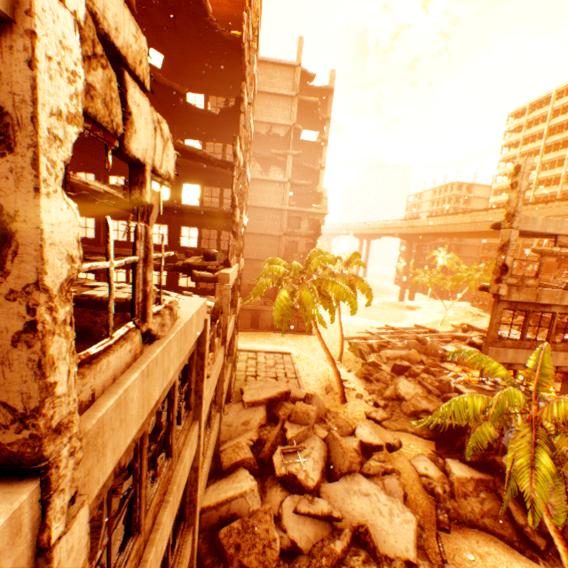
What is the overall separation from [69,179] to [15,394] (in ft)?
4.00

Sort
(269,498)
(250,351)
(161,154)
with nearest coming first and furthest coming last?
1. (161,154)
2. (269,498)
3. (250,351)

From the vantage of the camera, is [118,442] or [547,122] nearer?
[118,442]

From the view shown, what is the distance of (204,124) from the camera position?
18875mm

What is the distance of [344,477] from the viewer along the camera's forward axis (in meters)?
12.6

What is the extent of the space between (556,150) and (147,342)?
78793mm

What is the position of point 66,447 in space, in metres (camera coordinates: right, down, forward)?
(-1.38, 1.03, 1.79)

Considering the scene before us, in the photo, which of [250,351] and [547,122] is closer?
[250,351]

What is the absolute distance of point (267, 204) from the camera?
3350 centimetres

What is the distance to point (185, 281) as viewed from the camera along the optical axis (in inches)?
2291

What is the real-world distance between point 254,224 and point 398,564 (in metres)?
30.5

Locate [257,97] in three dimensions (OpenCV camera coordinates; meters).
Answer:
(-2.95, -21.05, 32.00)

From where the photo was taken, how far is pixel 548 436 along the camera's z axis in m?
8.38

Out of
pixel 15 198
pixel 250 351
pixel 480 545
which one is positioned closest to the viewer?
pixel 15 198

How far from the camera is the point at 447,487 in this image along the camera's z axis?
530 inches

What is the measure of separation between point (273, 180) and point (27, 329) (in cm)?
3400

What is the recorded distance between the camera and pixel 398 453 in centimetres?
1577

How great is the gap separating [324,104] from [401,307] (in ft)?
167

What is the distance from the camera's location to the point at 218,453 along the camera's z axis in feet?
41.4

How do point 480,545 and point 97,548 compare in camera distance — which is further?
point 480,545

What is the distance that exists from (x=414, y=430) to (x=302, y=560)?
11366 millimetres

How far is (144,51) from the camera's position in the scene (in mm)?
2787

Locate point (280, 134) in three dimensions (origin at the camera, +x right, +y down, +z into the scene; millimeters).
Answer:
(-461, -17245, 32750)
